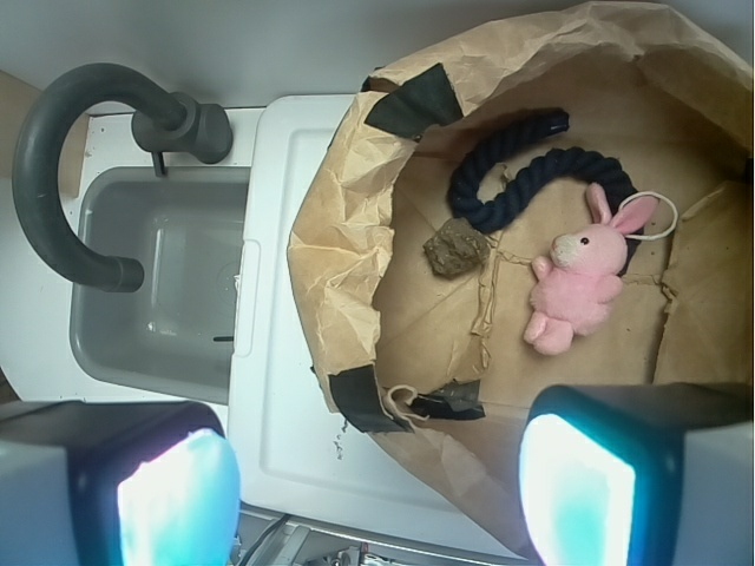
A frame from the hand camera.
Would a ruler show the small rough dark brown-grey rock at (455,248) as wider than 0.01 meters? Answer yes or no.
yes

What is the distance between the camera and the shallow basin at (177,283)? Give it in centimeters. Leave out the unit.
37.2

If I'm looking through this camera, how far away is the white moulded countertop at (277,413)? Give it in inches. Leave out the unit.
10.6

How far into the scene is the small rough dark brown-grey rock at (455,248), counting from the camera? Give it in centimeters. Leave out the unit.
22.3

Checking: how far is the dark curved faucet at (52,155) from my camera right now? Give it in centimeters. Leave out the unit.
18.0

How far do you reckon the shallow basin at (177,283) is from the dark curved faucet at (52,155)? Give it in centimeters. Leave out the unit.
20.3

